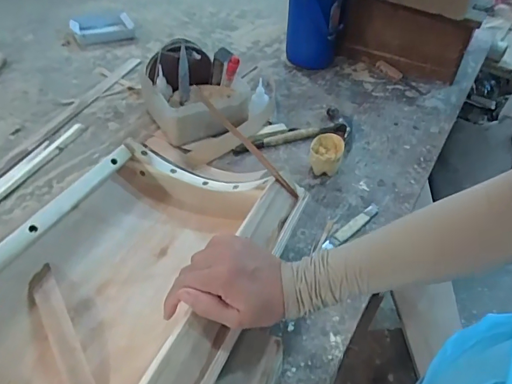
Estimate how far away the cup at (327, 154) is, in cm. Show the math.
Edges: (328, 133), (328, 176)
True size ~ 7.4 cm
Size in the image = 176 - 133 = 43 px
Focal length ~ 400 px
Depth = focal length * true size / size in the image = 400 * 7.4 / 43 = 68.8 cm
